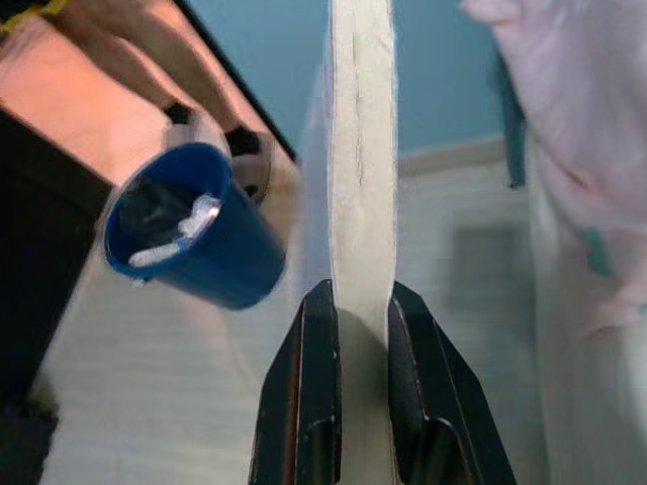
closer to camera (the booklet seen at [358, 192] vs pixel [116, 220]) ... the booklet seen at [358, 192]
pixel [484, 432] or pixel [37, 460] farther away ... pixel [37, 460]
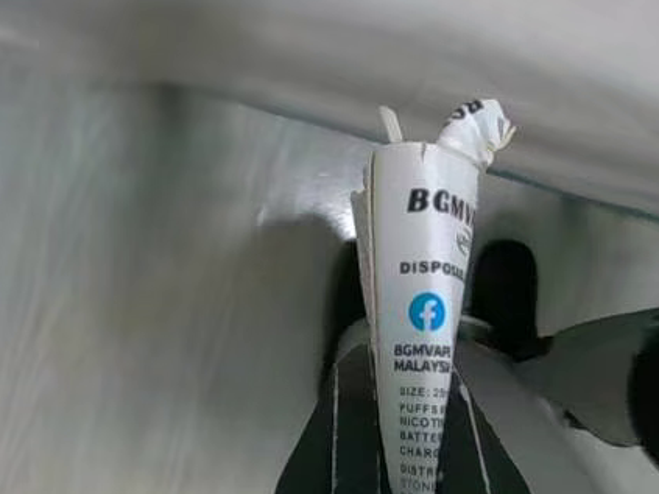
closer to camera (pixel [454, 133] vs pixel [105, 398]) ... pixel [454, 133]
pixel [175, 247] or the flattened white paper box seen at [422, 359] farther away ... pixel [175, 247]
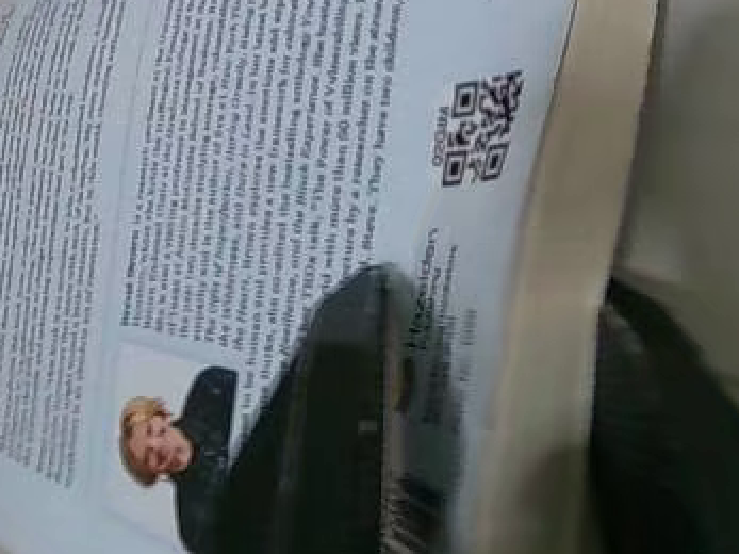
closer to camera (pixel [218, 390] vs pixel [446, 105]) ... pixel [446, 105]
